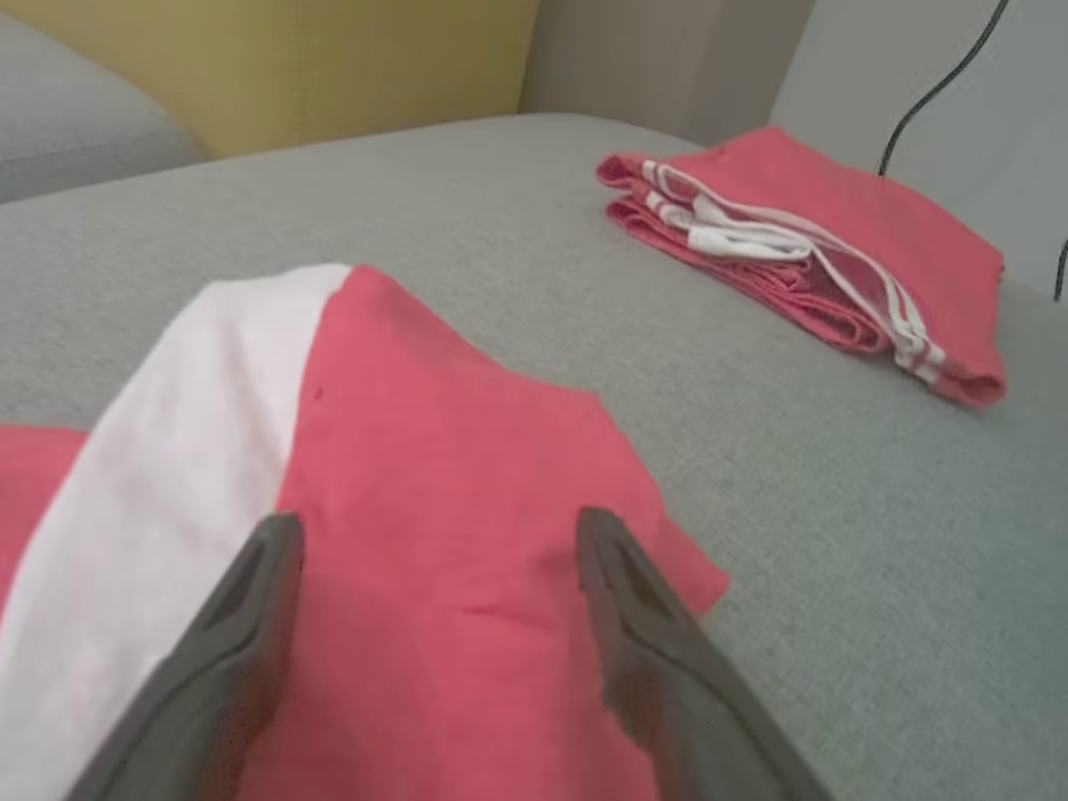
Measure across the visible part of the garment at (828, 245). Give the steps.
Real size ≈ 17.3 cm
Edge pixels: (653, 158), (993, 328)
Size in pixels = sqrt((993 - 653)^2 + (328 - 158)^2) = 380 px
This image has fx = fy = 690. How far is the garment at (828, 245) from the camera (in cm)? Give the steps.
Distance from the camera = focal length * real size / size in pixels = 690 * 17.3 / 380 = 31.4 cm
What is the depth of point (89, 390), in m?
0.20
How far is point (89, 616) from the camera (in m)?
0.09
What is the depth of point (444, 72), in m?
0.59
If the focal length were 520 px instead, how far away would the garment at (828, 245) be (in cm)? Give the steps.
Distance from the camera = focal length * real size / size in pixels = 520 * 17.3 / 380 = 23.7 cm
